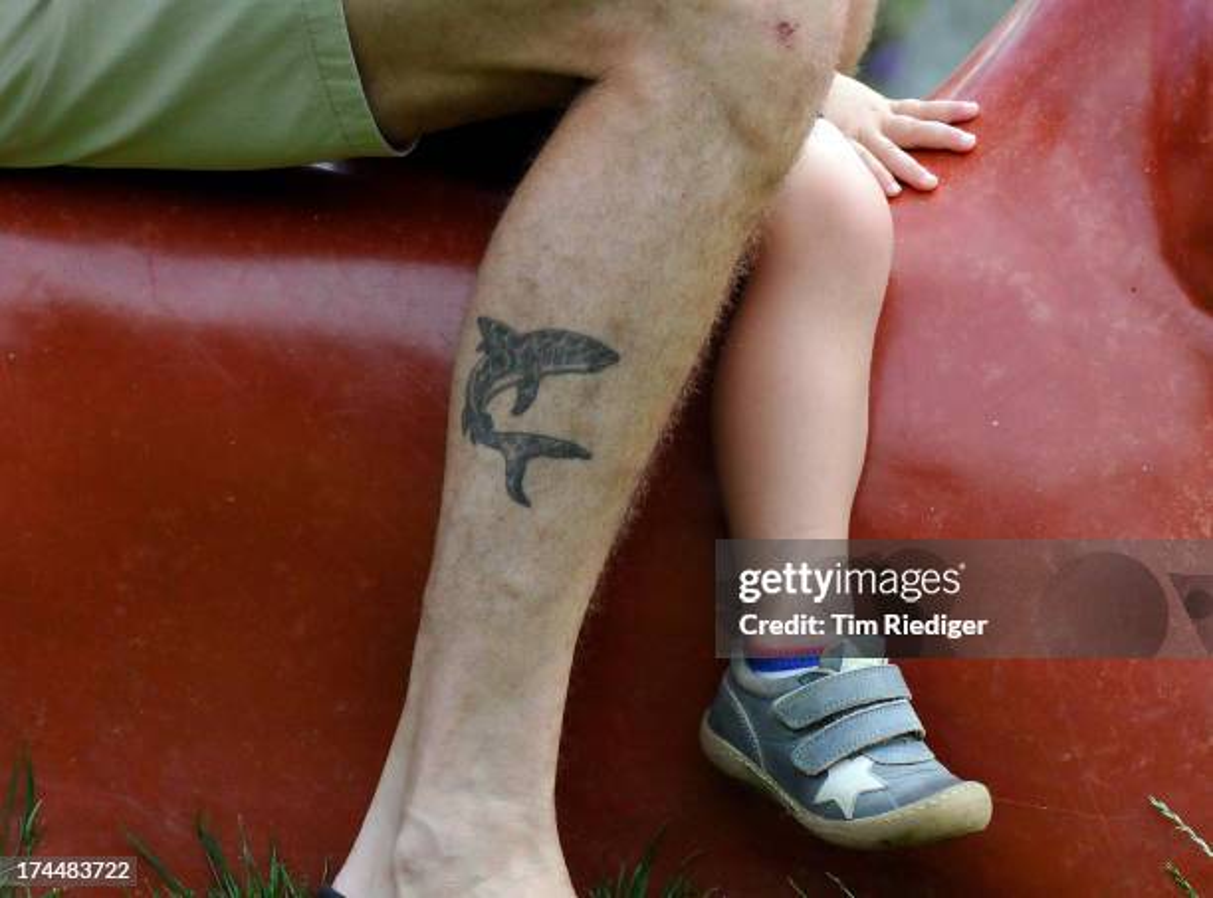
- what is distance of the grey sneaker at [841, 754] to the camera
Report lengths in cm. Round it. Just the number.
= 126
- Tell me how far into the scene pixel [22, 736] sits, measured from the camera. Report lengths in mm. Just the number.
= 1338
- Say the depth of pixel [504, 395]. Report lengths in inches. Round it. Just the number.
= 47
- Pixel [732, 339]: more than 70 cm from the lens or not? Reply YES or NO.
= YES
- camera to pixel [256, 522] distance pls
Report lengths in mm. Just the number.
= 1322
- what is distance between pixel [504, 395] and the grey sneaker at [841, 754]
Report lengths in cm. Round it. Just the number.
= 23
